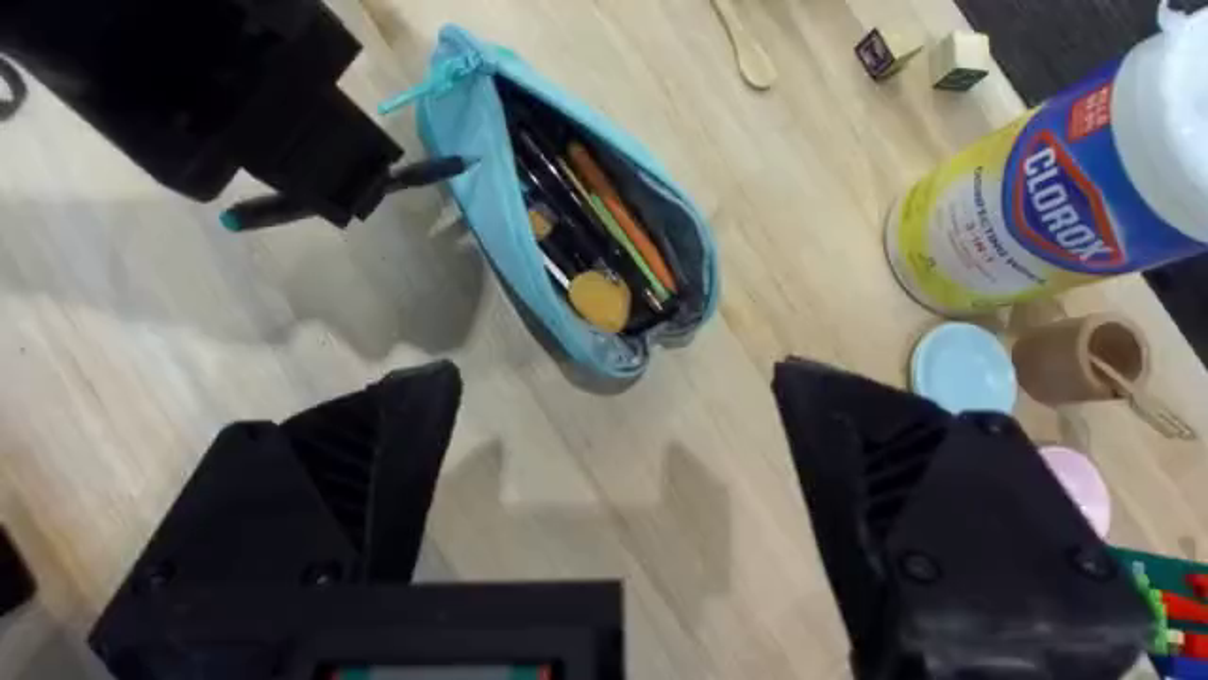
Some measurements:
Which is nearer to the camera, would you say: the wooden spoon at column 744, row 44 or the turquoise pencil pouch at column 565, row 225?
turquoise pencil pouch
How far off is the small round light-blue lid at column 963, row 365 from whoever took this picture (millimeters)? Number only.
483
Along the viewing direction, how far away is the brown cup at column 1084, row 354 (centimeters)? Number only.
45.2
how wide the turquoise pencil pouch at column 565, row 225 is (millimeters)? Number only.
104
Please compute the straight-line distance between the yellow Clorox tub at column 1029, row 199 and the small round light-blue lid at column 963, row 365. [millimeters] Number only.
150
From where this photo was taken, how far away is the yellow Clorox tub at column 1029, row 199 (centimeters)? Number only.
37.0
